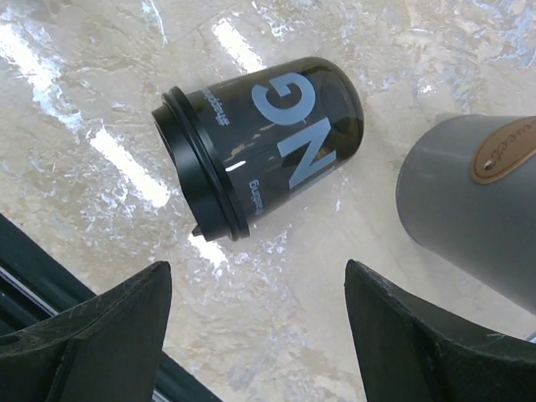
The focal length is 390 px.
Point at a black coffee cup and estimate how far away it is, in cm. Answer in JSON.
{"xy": [255, 138], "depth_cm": 18.7}
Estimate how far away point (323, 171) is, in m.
0.222
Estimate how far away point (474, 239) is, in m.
0.202
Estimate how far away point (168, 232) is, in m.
0.273
